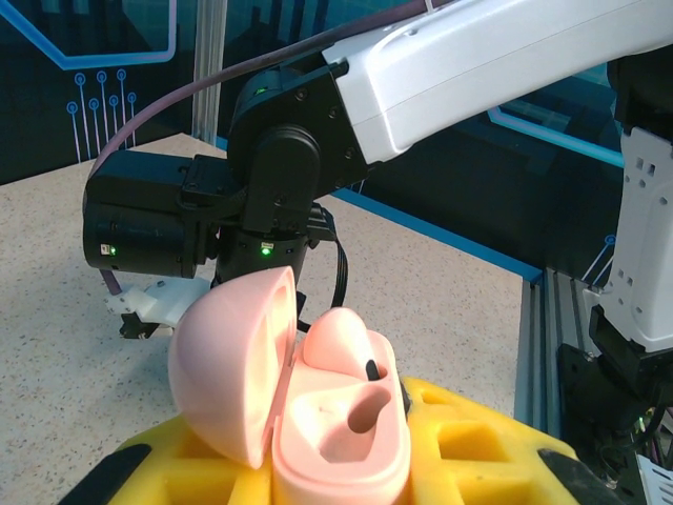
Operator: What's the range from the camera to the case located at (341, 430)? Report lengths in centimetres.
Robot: 6.6
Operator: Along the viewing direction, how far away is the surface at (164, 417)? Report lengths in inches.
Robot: 13.4
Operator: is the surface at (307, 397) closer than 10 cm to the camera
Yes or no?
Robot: yes
